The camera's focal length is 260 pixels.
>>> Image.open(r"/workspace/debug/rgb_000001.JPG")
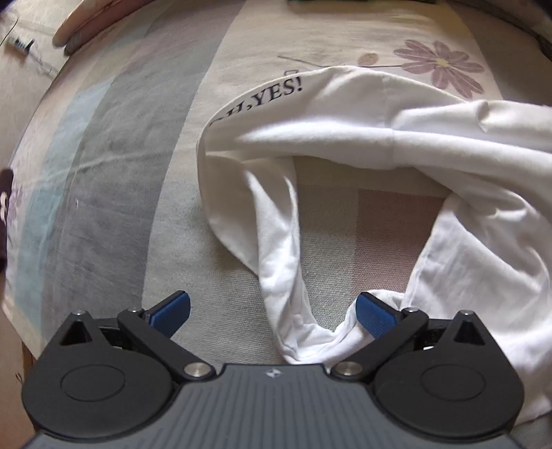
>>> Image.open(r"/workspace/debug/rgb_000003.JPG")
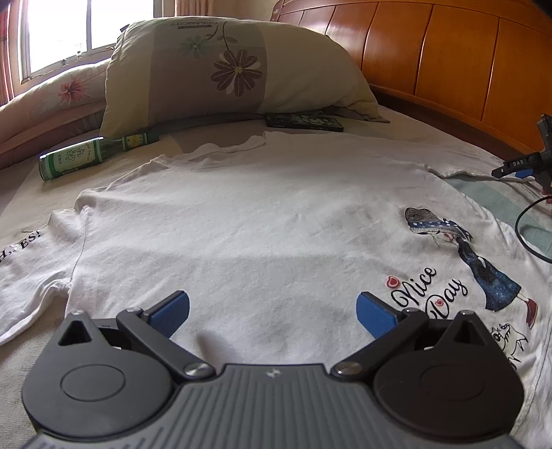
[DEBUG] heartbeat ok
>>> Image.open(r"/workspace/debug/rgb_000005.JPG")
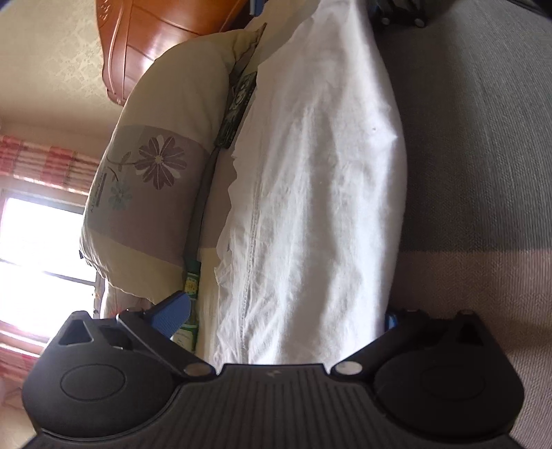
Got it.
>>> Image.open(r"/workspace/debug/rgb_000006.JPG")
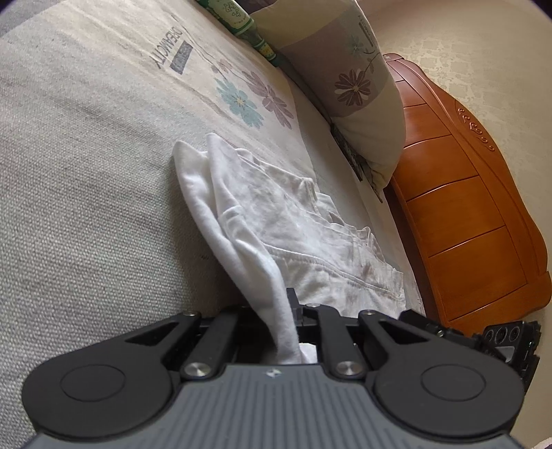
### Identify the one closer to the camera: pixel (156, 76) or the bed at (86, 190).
The bed at (86, 190).

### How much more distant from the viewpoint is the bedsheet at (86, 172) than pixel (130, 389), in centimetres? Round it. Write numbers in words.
Four centimetres.

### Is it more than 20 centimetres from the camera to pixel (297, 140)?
Yes.

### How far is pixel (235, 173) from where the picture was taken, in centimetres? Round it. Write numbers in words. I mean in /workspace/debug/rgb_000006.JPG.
Fifteen centimetres.

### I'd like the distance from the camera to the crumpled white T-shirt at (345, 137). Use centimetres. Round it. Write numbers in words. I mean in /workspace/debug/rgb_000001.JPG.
Sixteen centimetres.

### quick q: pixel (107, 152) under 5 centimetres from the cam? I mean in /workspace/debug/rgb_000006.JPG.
No.

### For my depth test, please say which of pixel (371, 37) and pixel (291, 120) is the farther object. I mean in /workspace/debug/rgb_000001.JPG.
Pixel (371, 37).

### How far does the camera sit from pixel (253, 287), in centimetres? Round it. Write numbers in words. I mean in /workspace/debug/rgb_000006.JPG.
Ten centimetres.

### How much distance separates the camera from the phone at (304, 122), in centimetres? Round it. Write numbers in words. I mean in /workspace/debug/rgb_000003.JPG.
Forty-nine centimetres.

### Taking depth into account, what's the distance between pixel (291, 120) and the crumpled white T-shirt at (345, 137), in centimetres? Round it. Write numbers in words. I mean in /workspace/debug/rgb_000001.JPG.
Five centimetres.

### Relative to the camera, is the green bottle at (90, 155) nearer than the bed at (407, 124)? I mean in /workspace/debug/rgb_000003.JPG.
Yes.

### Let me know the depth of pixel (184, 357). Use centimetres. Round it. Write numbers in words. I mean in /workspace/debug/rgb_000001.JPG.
Seven centimetres.

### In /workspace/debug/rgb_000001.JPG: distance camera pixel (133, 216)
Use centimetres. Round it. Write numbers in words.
Twenty-three centimetres.

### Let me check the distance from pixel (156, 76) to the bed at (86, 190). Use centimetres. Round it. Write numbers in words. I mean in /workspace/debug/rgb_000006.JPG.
Twelve centimetres.

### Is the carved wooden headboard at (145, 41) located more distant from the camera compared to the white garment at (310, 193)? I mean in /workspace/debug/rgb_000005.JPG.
Yes.

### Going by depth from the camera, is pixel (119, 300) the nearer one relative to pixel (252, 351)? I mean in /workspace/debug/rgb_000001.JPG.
No.

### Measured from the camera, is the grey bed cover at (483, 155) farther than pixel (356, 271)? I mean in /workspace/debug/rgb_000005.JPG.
No.

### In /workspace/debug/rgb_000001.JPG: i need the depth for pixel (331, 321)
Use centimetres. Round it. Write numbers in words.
Sixteen centimetres.

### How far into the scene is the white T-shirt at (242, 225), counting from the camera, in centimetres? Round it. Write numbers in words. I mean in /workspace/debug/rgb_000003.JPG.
Twenty-three centimetres.

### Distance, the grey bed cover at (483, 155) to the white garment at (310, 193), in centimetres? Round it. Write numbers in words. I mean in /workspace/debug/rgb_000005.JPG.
Thirteen centimetres.

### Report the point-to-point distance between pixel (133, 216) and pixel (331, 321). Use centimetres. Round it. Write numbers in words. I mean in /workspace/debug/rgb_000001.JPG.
Twenty centimetres.

